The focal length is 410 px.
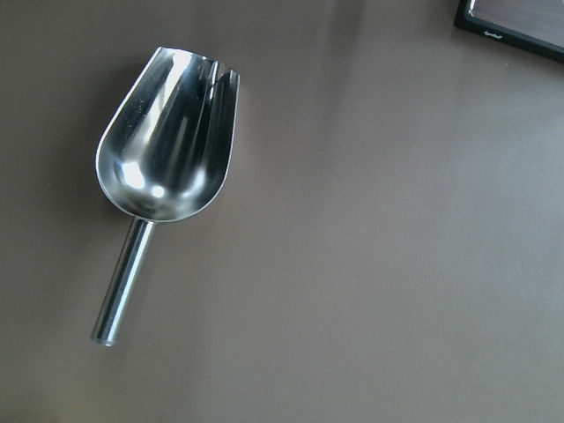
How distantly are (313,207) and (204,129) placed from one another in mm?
113

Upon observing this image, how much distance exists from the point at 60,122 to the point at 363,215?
0.881 ft

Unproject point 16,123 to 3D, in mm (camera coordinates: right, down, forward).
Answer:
(-221, -72, 336)

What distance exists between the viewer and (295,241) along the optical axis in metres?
0.355

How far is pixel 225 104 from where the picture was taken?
333 millimetres

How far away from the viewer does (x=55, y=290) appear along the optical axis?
0.342 metres

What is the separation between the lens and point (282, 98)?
1.151 feet

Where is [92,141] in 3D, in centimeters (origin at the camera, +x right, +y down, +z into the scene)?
(-15.9, -5.8, 34.1)

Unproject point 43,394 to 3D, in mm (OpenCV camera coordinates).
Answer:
(-203, 156, 344)

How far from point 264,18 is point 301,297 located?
0.243m

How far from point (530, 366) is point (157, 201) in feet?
1.188

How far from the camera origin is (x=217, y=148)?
32.7cm

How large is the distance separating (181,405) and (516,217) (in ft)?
1.116

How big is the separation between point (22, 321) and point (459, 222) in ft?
1.267

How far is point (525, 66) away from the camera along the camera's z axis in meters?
0.365

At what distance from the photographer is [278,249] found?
354 millimetres

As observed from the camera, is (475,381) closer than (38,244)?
No

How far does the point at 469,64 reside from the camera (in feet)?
1.185

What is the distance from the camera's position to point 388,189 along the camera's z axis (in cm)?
35.9

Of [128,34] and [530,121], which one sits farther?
[530,121]

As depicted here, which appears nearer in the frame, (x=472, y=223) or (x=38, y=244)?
(x=38, y=244)
